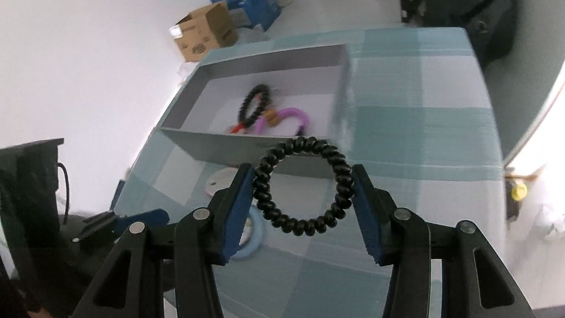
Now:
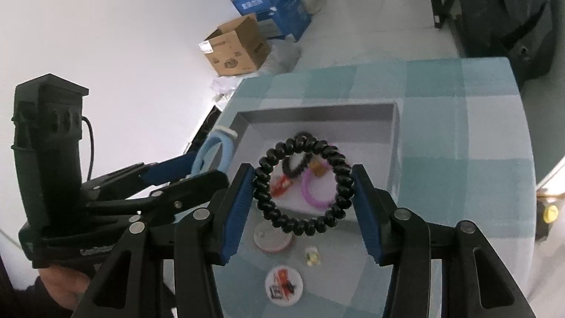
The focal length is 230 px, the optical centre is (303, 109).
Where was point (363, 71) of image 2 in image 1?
[322, 38]
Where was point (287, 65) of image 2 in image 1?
hidden
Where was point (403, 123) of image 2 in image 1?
[358, 77]
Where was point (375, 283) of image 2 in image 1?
[332, 229]
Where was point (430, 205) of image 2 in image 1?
[385, 148]
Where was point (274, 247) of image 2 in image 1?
hidden
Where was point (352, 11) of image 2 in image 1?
[321, 5]
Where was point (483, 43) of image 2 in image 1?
[442, 21]
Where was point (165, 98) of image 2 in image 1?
[133, 81]
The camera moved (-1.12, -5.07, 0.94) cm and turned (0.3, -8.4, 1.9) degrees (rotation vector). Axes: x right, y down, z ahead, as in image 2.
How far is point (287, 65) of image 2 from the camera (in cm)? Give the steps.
Same point in image 1: hidden, so can't triangulate
Estimated depth ≈ 111.3 cm
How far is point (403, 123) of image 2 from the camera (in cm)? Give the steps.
Same point in image 1: (358, 77)
Lens distortion: too large to triangulate
Estimated depth ≈ 22.6 cm
